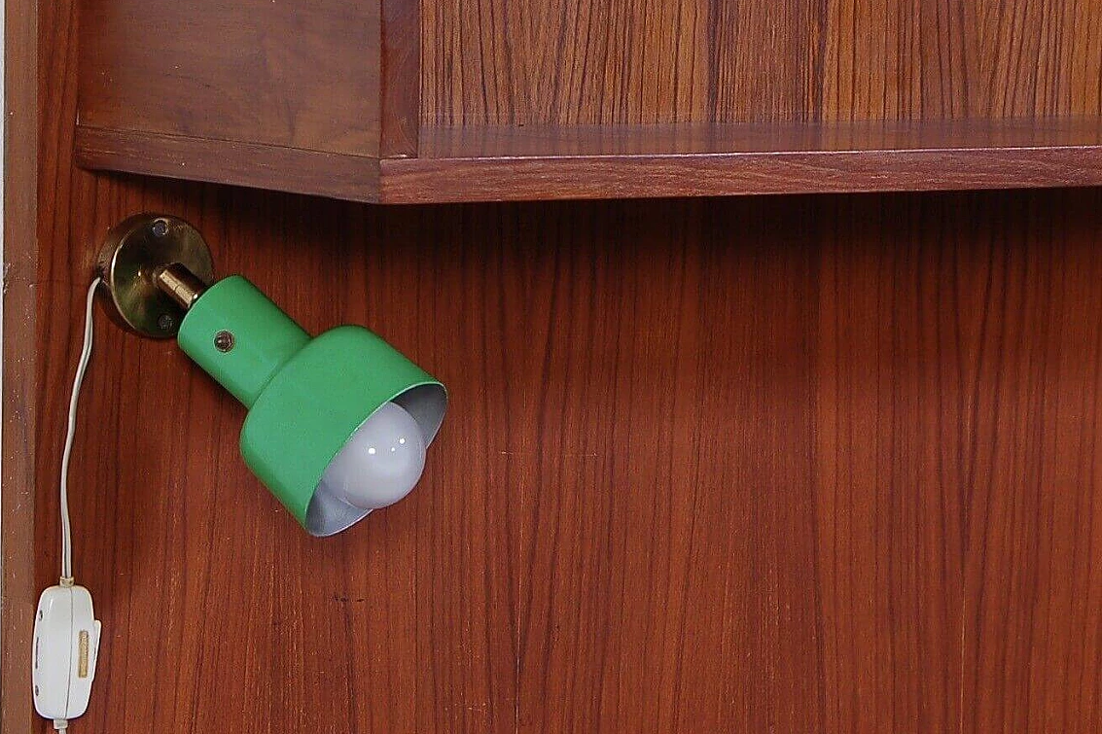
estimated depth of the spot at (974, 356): 120.8 cm
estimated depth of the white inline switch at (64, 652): 106.5 cm
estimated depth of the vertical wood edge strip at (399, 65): 89.1 cm
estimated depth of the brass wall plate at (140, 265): 106.8 cm
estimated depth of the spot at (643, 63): 112.4 cm
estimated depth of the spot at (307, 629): 111.9 cm
